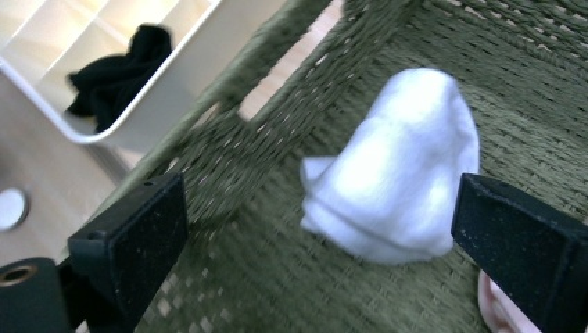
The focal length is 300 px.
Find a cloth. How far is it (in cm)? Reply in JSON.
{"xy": [379, 204], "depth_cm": 14.6}
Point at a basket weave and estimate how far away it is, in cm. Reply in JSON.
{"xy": [262, 279], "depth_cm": 21.1}
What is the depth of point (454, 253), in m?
0.191
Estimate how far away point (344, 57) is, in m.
0.196
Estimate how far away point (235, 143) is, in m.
0.160
